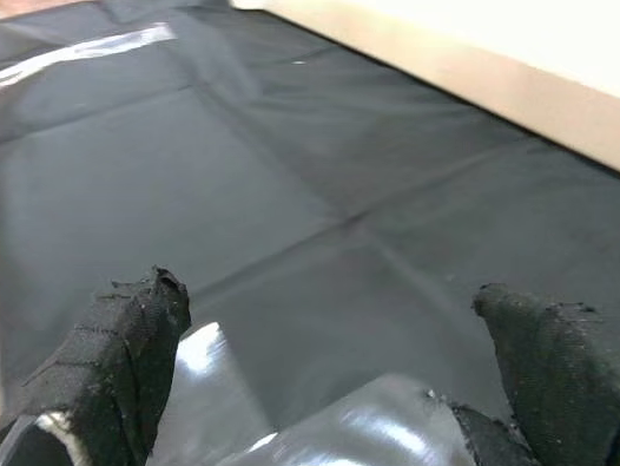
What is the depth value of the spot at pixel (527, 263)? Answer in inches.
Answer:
around 7.7 inches
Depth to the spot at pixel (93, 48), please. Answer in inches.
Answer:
around 16.0 inches
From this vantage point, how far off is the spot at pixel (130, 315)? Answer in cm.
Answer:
around 7.8 centimetres
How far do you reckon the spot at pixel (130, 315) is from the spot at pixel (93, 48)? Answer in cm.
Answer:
around 40.3 centimetres
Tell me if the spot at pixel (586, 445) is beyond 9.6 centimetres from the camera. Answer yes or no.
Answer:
no
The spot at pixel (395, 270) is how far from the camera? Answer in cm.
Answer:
around 20.0 centimetres
